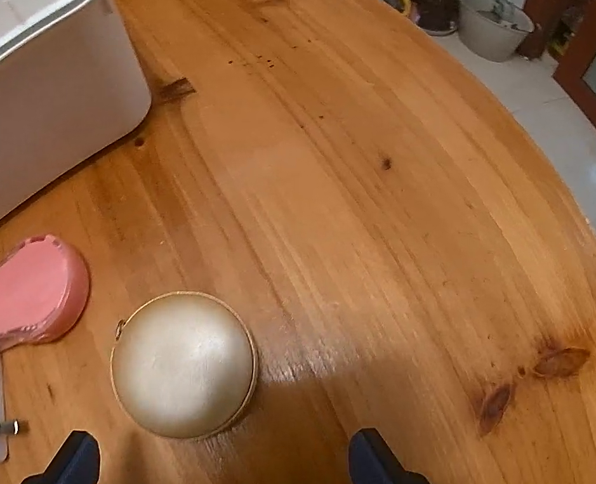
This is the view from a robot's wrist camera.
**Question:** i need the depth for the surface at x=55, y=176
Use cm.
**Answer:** 16.8 cm.

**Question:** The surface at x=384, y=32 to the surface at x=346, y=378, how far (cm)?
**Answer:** 19.9 cm.

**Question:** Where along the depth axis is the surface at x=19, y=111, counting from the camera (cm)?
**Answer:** 12.5 cm.

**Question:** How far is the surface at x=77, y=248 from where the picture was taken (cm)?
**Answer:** 15.7 cm.

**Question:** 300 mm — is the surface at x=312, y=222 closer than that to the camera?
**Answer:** Yes.

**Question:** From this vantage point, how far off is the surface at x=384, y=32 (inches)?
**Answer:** 8.4 in.

